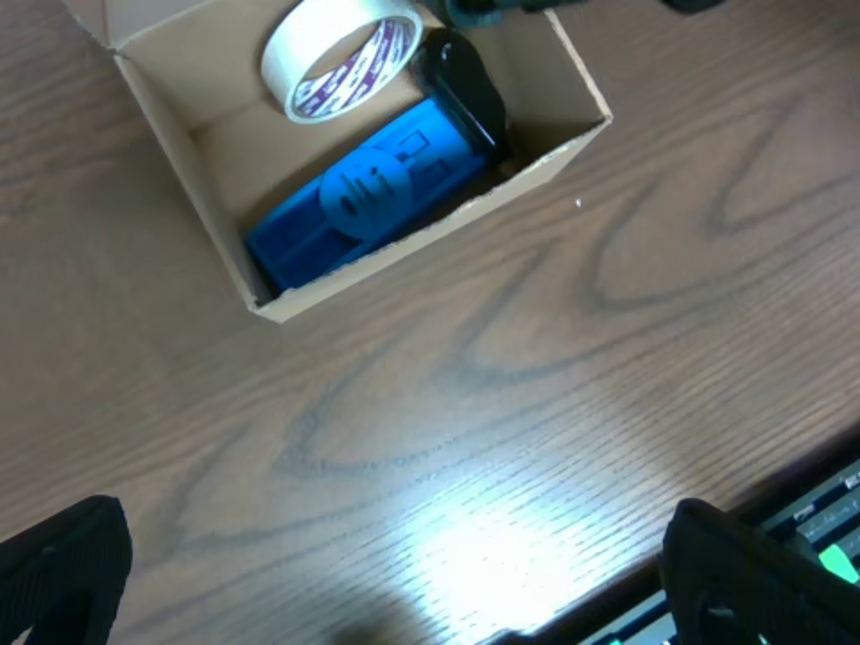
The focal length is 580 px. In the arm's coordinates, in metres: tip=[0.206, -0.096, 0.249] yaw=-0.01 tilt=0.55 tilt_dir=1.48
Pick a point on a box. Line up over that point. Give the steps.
Box: at (185, 43)
Where the gripper would land: (367, 420)
Gap right in the image ≈ -0.094 m
Gap up in the image ≈ 0.188 m
Image right, in the arm's axes = (cos(yaw), sin(yaw)) = (cos(-0.01), sin(-0.01)) = (1.000, -0.010)
Image up, in the arm's axes = (-sin(yaw), cos(yaw)) = (0.010, 1.000)
Move = gap right × image right + gap up × image up = -0.094 × (1.000, -0.010) + 0.188 × (0.010, 1.000) = (-0.092, 0.189) m
Goal = tip + move = (0.206, -0.096) + (-0.092, 0.189) = (0.114, 0.093) m
Length of the move = √((-0.092)² + 0.189²) = 0.210 m
Lined up already (within 0.02 m)? 0.210 ≥ 0.02, so no
